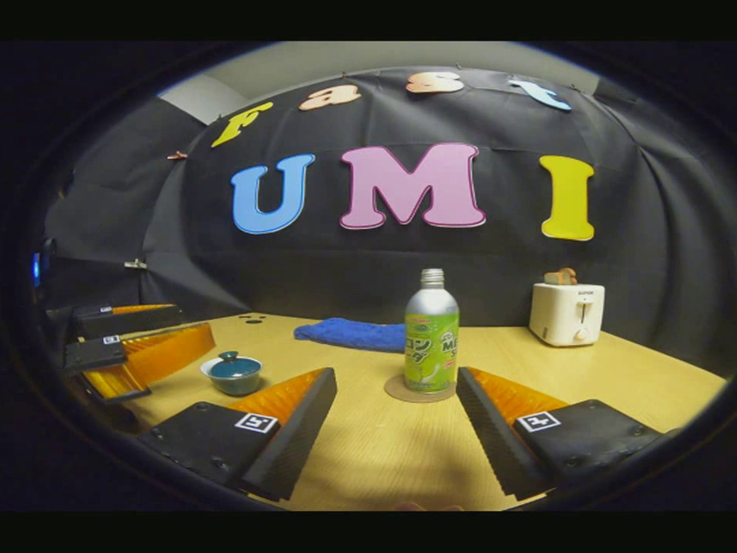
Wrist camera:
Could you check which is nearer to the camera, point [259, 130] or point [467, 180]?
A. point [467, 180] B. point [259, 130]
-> A
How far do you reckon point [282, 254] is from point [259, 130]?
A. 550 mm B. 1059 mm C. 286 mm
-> A
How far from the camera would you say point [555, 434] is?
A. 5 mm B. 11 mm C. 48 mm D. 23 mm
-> C
